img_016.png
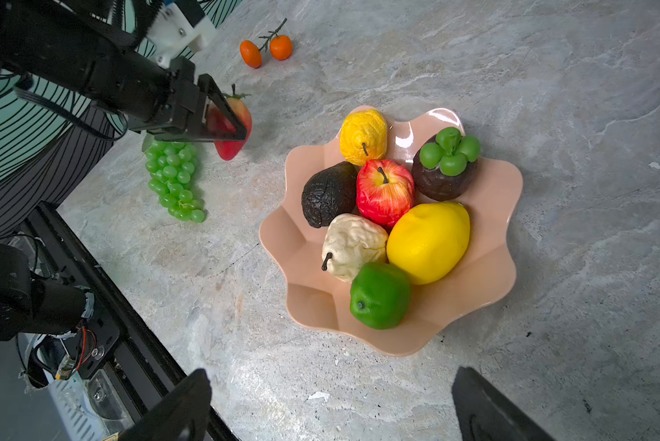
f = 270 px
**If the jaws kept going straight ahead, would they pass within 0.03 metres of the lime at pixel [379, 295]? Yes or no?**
No

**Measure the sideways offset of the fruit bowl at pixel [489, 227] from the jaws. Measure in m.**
Right by 0.149 metres

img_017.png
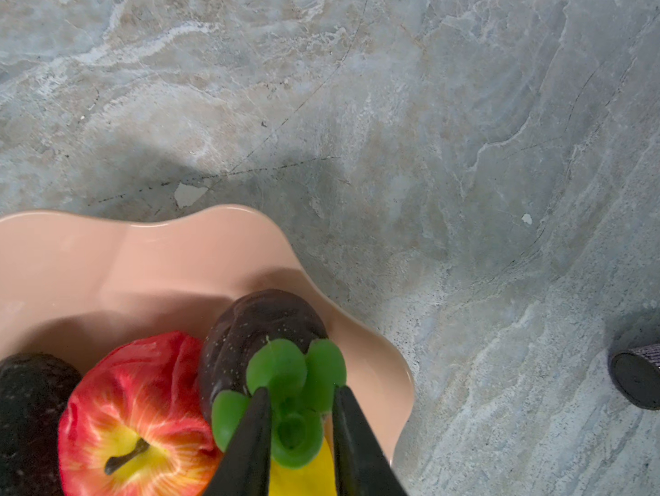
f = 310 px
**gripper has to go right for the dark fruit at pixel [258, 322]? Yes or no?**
No

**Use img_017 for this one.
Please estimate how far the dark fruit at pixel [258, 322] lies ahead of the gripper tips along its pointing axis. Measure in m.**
0.029 metres

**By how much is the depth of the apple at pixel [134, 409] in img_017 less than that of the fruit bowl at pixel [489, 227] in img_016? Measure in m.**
0.127 metres

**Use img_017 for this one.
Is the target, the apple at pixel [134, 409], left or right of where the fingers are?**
Left

